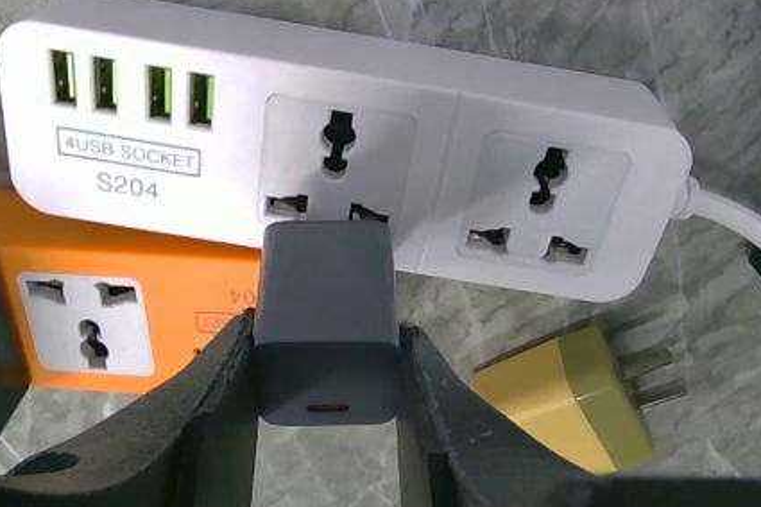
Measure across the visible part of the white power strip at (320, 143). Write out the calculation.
True size ≈ 15.8 cm
Endpoints: (1, 90), (676, 203)
Size in pixels = sqrt((676 - 1)^2 + (203 - 90)^2) = 684 px
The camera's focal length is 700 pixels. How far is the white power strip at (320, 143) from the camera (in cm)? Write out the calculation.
Distance = focal length * true size / size in pixels = 700 * 15.8 / 684 = 16.2 cm
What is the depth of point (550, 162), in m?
0.165
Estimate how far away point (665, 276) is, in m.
0.210
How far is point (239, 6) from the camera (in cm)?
17.5
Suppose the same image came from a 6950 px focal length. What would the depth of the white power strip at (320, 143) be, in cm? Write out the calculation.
Distance = focal length * true size / size in pixels = 6950 * 15.8 / 684 = 160.5 cm
